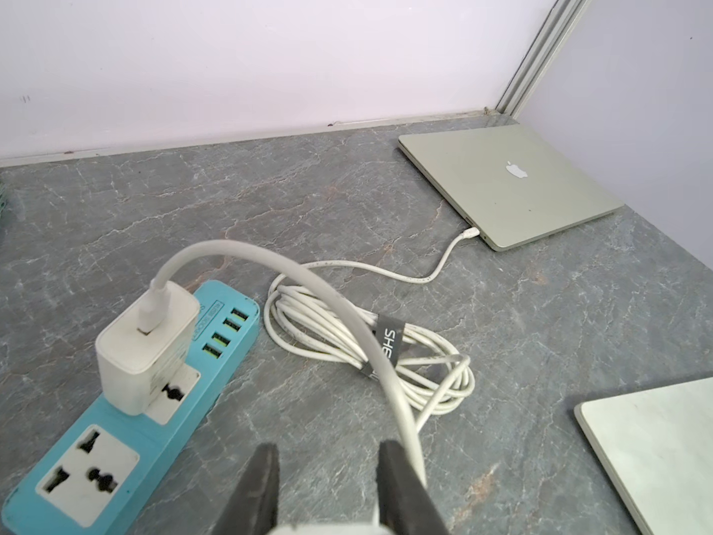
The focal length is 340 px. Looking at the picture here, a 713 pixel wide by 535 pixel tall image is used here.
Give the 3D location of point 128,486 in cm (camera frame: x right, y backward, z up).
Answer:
(-11.6, -15.7, -10.4)

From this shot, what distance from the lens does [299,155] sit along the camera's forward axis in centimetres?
42.3

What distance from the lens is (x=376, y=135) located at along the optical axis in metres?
0.505

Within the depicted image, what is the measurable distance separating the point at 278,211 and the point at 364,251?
0.324 ft

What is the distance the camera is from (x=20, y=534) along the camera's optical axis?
0.134 m

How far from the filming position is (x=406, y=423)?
0.112m

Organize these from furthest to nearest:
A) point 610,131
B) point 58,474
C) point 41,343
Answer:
point 610,131 → point 41,343 → point 58,474

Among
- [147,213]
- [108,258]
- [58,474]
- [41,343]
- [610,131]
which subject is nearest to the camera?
[58,474]

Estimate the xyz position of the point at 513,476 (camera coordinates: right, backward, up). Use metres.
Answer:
(0.111, -0.256, -0.142)

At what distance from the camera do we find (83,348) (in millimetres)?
212

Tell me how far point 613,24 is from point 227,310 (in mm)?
736

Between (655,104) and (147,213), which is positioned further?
(655,104)

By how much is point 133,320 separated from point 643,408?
1.314 ft

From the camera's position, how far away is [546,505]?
0.825 ft

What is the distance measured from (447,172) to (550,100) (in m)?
0.369

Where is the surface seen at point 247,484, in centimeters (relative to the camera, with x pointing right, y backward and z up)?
(-2.5, -7.3, -4.6)

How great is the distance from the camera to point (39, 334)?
20.7 centimetres

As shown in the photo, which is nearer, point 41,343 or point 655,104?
point 41,343

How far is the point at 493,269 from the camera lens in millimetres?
393

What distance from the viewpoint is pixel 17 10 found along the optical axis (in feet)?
0.822

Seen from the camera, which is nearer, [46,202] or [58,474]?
[58,474]

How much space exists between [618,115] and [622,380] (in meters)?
0.457

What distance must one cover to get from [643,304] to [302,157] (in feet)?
1.429
